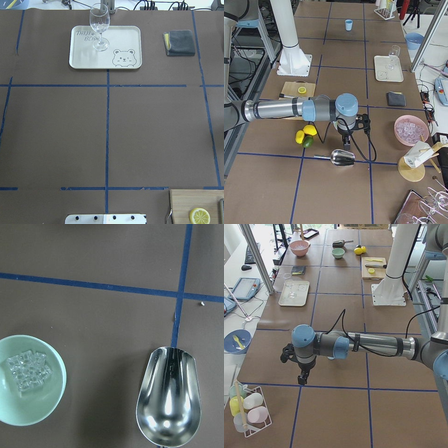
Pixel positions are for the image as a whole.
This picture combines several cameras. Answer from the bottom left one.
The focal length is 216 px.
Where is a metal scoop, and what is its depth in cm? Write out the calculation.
Pixel: (168, 401)
Edges: (138, 397), (199, 397)
Span in pixels = 199 − 138 = 61 px
True span ≈ 9.6 cm
Distance from the camera = focal length × true span / span in pixels = 216 × 9.6 / 61 = 34.0 cm
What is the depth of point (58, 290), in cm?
37.7
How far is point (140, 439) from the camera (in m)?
0.36
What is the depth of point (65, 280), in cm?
37.6
